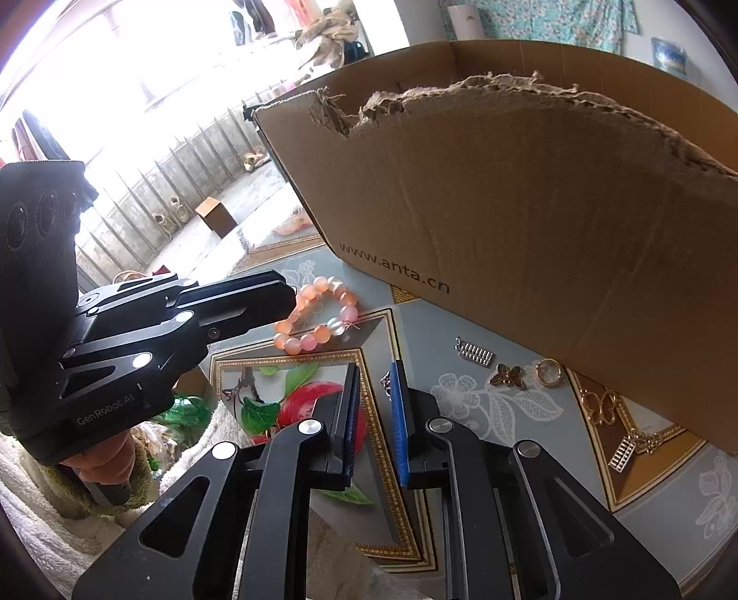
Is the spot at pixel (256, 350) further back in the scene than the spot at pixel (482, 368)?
Yes
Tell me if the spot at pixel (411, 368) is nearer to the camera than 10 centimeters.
No
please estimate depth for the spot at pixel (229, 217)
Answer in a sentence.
It's 130.4 centimeters away.
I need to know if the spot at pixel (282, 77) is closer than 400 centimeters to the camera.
Yes
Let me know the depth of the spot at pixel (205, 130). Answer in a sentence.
I'd say 162.3 centimeters.
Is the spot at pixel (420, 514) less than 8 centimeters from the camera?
No
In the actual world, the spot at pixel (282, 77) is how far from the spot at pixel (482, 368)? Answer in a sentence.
My estimate is 278.6 centimeters.
